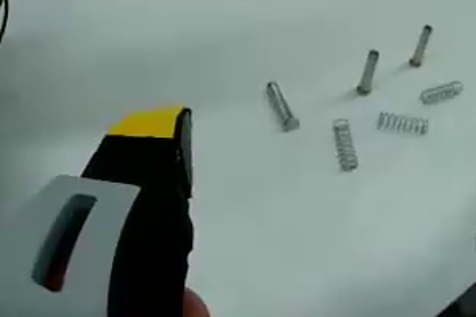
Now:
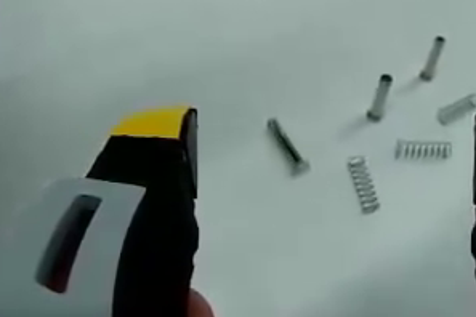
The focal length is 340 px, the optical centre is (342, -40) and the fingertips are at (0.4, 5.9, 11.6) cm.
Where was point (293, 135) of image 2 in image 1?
[288, 97]
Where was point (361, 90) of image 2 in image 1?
[353, 69]
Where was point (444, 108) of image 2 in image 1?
[428, 90]
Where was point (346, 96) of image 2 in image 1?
[339, 71]
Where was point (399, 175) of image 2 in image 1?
[380, 142]
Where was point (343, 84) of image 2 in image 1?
[338, 60]
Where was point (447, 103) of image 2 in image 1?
[432, 86]
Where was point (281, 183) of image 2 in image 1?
[271, 137]
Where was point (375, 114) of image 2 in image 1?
[364, 88]
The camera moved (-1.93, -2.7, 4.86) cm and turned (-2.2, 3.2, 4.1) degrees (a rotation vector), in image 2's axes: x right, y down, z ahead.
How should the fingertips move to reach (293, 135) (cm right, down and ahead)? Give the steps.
In image 1: (288, 97)
Lens distortion: too large to triangulate
Depth ≈ 28.3 cm
Right of the camera ≈ -4.5 cm
Down from the camera ≈ 16.2 cm
From the fingertips = (right, down, depth) - fingertips = (-4.5, 16.2, 28.3) - (0.4, 5.9, 11.6) = (-4.9, 10.3, 16.7) cm
Would the fingertips close on that exact spot? no
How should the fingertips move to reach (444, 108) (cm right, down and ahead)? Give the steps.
In image 1: (428, 90)
Lens distortion: too large to triangulate
Depth ≈ 31.6 cm
Right of the camera ≈ 10.6 cm
Down from the camera ≈ 15.2 cm
From the fingertips = (right, down, depth) - fingertips = (10.6, 15.2, 31.6) - (0.4, 5.9, 11.6) = (10.2, 9.3, 20.0) cm
Would the fingertips close on that exact spot? no
